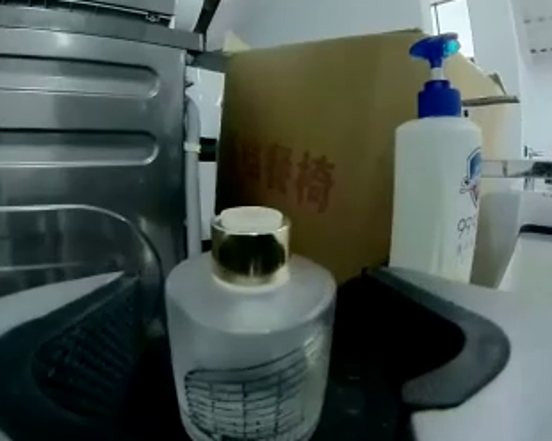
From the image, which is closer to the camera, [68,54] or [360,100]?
[68,54]

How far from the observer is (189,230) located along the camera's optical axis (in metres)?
0.42

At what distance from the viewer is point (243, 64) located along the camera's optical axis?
50.8cm

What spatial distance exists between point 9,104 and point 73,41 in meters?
0.11

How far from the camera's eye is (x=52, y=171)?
0.889 feet

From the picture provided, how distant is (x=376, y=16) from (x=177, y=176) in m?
0.96

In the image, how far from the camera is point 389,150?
0.34 meters

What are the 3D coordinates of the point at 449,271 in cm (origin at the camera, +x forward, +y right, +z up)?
(16.5, 11.1, -3.7)

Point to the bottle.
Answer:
(248, 358)

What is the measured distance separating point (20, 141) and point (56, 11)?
17.4 cm

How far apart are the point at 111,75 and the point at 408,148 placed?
356 mm

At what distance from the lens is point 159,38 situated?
11.77 inches

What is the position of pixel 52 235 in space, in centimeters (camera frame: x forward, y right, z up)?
(29.1, -28.6, -3.6)

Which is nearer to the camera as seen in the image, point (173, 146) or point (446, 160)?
point (446, 160)

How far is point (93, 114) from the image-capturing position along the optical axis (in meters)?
0.28

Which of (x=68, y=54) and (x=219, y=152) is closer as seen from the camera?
(x=68, y=54)

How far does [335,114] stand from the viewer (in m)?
0.38

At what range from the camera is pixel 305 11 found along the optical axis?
1.02 metres
